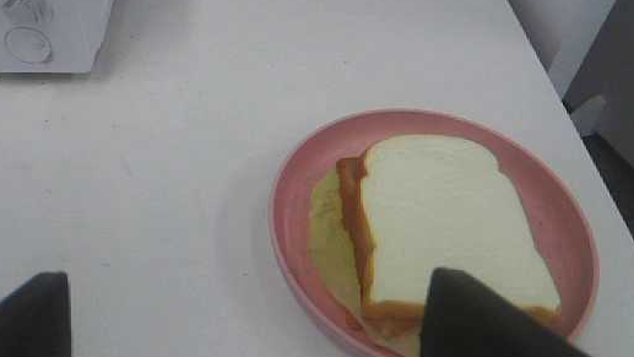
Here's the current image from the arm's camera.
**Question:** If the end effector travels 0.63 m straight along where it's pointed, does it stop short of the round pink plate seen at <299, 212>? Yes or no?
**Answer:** No.

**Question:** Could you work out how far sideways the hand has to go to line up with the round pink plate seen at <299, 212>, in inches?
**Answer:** 1.6 to the right

